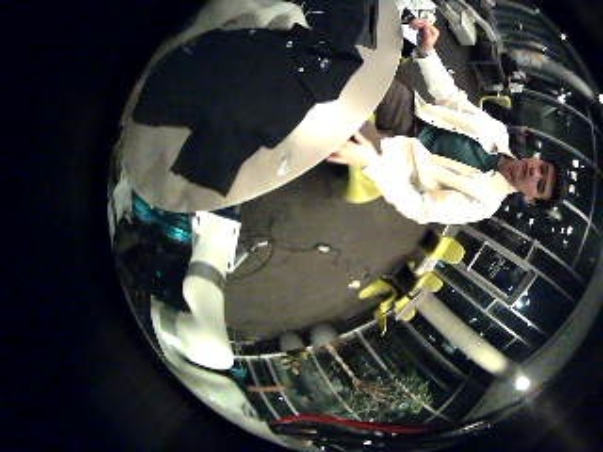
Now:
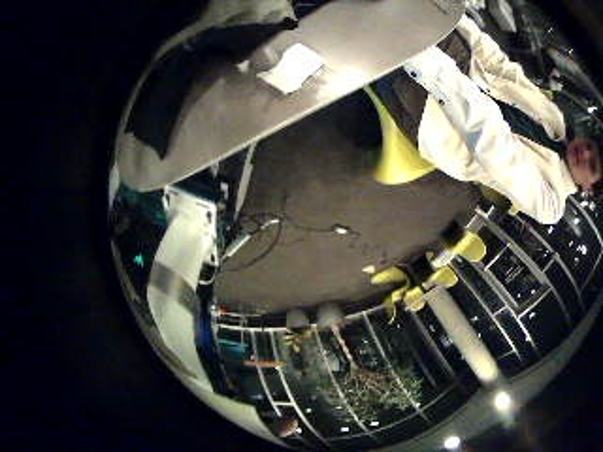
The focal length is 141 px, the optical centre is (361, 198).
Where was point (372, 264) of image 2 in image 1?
[357, 279]
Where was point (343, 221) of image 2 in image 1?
[325, 239]
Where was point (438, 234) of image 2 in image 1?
[415, 243]
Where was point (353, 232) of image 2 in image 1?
[335, 249]
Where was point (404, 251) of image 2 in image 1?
[386, 263]
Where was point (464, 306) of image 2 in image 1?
[455, 307]
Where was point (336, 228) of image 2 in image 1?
[319, 247]
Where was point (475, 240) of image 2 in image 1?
[452, 243]
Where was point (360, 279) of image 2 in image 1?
[348, 295]
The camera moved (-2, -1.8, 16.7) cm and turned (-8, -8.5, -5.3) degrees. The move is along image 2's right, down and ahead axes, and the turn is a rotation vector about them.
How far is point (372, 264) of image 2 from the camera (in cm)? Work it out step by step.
In image 1: (357, 279)
Lens distortion: too large to triangulate
Depth by eye ≈ 196.0 cm
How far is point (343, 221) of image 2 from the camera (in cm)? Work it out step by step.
In image 1: (325, 239)
Lens distortion: small
Corrected for the turn = (325, 239) rotated by (8, 8.5, 5.3) degrees = (345, 215)
Disparity in y = 215 - 221 = -6 px, too small to triangulate
Depth by eye ≈ 127.2 cm
